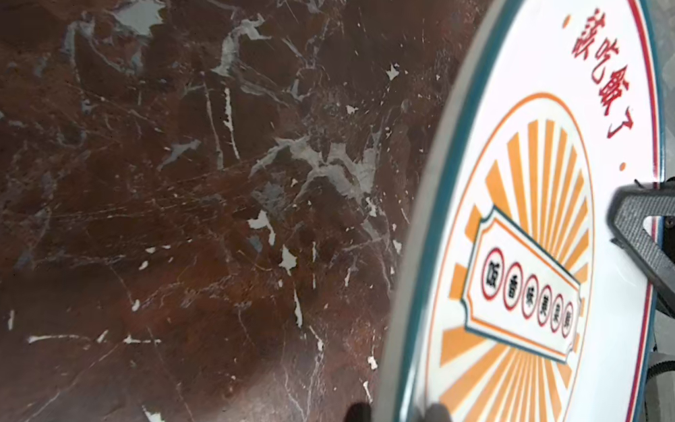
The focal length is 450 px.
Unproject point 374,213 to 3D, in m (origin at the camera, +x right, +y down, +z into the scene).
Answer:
(0.025, 0.001, 0.284)

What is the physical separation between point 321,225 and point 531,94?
15.8 cm

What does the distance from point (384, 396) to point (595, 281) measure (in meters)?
0.150

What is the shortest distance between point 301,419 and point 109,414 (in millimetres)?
88

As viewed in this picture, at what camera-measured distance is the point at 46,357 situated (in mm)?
180

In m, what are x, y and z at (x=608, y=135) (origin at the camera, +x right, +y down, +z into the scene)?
(0.104, -0.027, 0.158)

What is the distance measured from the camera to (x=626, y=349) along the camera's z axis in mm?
193

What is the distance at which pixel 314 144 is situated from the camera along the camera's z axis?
0.851 feet

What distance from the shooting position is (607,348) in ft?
0.614

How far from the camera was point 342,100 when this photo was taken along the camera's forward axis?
10.80 inches

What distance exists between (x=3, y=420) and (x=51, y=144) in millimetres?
87

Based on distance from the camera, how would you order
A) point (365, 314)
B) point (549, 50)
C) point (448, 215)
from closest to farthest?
point (448, 215) → point (549, 50) → point (365, 314)

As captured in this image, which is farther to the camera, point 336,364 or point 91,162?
point 336,364

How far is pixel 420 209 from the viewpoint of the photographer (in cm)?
6.9

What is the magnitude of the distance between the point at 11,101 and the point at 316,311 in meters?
0.154

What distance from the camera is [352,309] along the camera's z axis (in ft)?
0.877

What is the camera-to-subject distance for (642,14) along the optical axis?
0.136 meters

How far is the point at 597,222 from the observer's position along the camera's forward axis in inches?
6.74

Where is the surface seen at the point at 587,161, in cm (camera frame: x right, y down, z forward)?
(9.3, -1.7, 15.4)

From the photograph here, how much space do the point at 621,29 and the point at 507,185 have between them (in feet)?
0.240

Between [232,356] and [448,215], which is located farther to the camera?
[232,356]

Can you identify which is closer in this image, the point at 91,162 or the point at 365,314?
the point at 91,162

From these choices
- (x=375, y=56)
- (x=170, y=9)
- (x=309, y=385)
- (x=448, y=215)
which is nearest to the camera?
(x=448, y=215)
